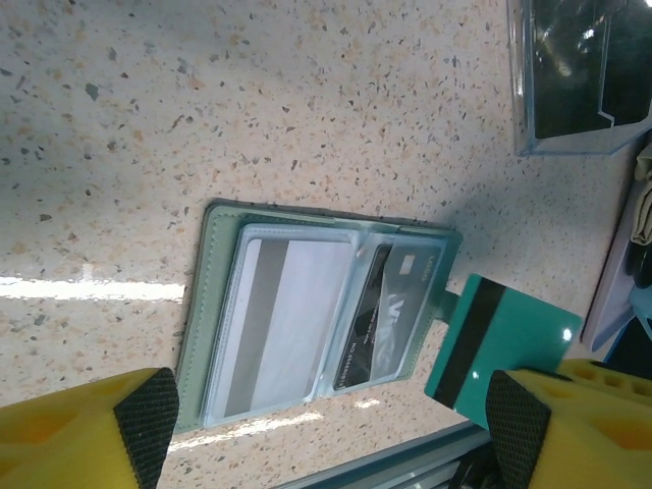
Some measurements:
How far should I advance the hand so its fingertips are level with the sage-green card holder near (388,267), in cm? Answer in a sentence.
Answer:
Along the gripper's pointing direction, the sage-green card holder near (388,267) lies ahead of the fingertips by 10.9 centimeters.
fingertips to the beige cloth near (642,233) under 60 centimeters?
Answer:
Yes.
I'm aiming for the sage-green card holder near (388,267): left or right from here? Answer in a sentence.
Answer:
To center on the sage-green card holder near (388,267), the arm must translate right.
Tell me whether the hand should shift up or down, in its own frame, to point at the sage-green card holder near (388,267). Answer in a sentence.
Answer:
For pointing at the sage-green card holder near (388,267), the required vertical shift in gripper coordinates is down.
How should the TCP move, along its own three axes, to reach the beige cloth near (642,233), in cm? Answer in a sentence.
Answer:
Measured from the fingertips in the tool frame, the beige cloth near (642,233) lies 30.5 centimeters right, 9.4 centimeters down and 28.7 centimeters forward.
